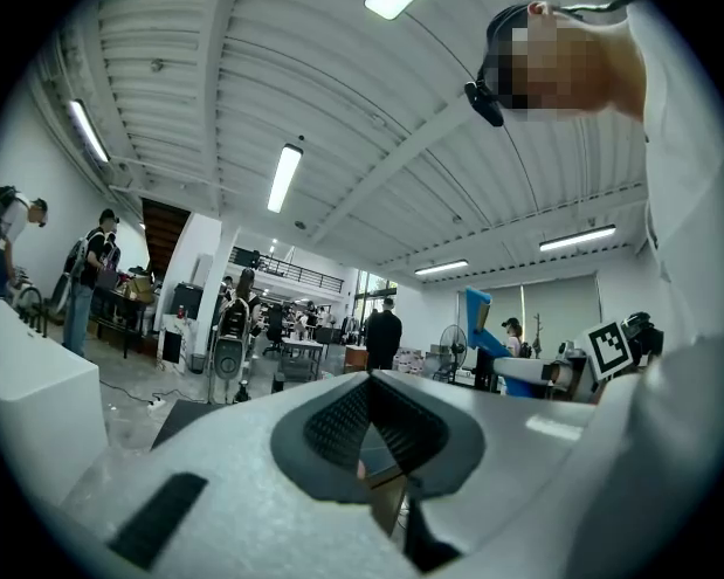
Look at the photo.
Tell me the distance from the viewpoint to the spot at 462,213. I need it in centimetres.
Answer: 218.5
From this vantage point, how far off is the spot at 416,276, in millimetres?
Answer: 4883
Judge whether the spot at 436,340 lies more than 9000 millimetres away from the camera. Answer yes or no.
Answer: No.
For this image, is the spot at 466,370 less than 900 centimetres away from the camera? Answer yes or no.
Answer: Yes.
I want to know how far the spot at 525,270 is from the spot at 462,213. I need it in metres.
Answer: 2.574
